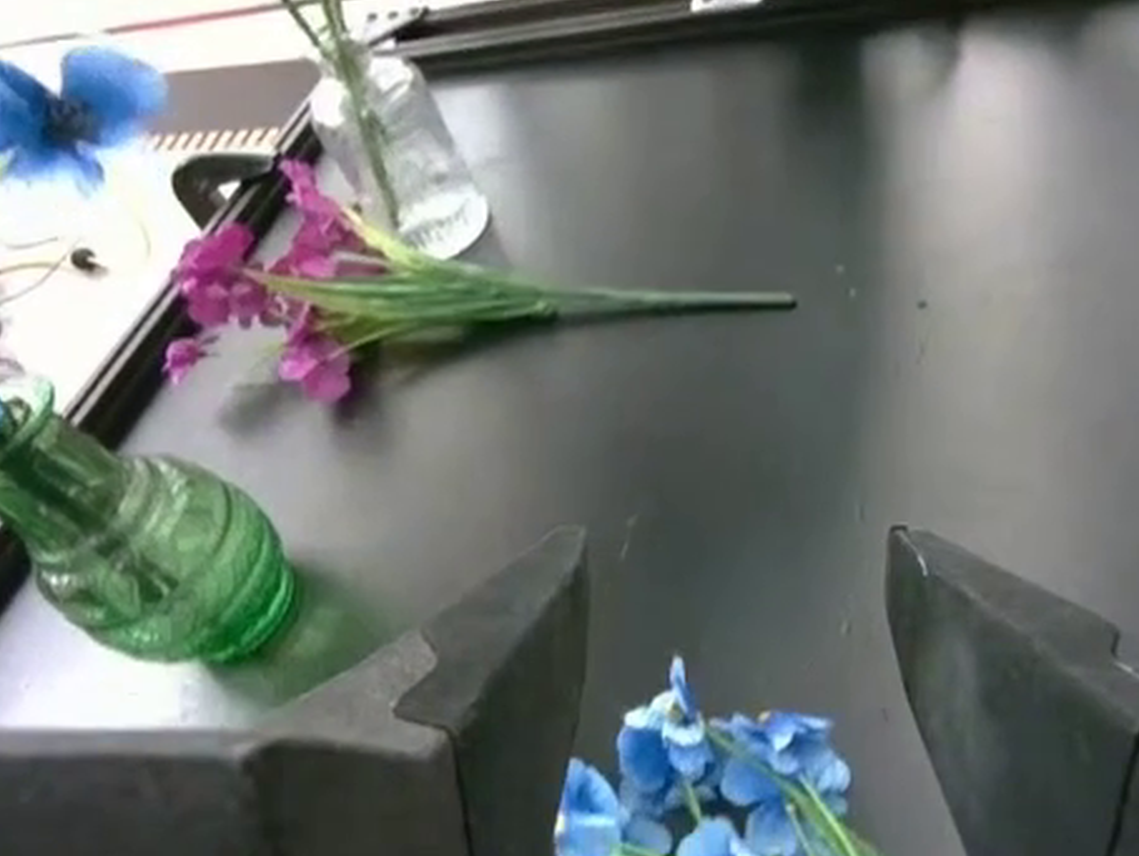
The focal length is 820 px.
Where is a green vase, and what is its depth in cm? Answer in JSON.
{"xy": [161, 571], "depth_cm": 29.2}
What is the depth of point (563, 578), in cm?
8.7
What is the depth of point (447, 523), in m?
0.36
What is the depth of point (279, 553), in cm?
33.9
